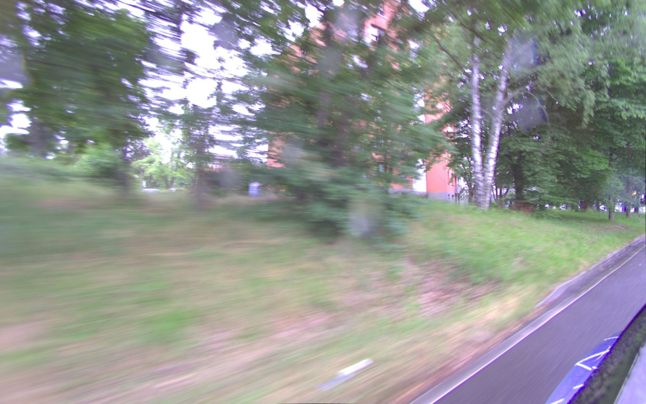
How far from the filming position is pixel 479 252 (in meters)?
6.82

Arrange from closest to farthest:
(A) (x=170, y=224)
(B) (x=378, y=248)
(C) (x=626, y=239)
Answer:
(A) (x=170, y=224), (B) (x=378, y=248), (C) (x=626, y=239)

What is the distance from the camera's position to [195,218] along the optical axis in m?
5.70

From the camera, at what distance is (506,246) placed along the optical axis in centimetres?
783

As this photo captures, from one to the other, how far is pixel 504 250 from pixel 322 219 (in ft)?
13.7

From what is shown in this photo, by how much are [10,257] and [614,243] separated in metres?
14.2

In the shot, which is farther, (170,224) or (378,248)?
(378,248)

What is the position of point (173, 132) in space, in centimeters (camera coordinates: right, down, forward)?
(-1953, -854, 4494)

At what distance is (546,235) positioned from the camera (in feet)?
33.8

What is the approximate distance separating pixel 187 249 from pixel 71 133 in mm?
2044

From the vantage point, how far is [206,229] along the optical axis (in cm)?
547

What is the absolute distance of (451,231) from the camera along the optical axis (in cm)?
886

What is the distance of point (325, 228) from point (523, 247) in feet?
14.7

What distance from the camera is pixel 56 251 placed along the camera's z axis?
13.6ft

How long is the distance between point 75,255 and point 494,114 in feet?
47.0

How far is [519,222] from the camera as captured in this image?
11.6 metres

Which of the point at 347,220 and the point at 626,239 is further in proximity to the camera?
the point at 626,239

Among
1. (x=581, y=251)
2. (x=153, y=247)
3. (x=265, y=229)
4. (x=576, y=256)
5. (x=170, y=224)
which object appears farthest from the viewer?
(x=581, y=251)

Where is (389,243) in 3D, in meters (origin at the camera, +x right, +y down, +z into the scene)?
(1.49, 0.92, 7.01)

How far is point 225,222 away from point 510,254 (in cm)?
574

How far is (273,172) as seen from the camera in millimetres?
6164

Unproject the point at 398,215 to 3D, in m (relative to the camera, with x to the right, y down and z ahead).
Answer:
(1.80, 0.37, 7.48)
